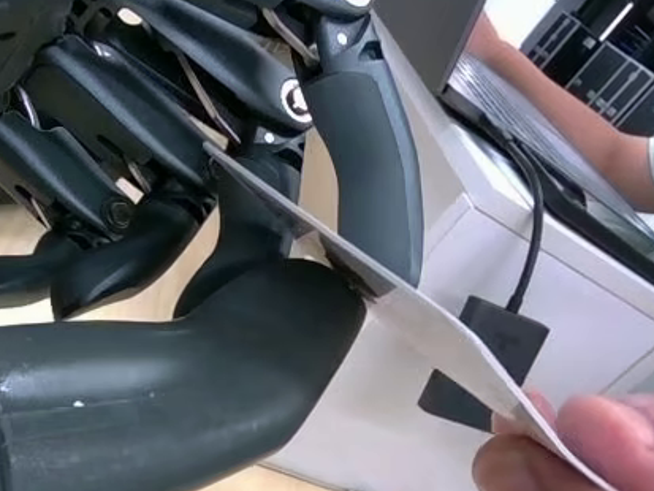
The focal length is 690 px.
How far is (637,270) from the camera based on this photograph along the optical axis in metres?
0.439

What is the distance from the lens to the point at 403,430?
0.483 m

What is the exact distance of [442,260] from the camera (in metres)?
0.408

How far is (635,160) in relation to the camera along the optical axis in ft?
2.761

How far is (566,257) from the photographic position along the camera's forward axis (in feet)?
1.369

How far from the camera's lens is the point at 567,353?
0.461 meters

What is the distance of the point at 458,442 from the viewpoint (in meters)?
0.497
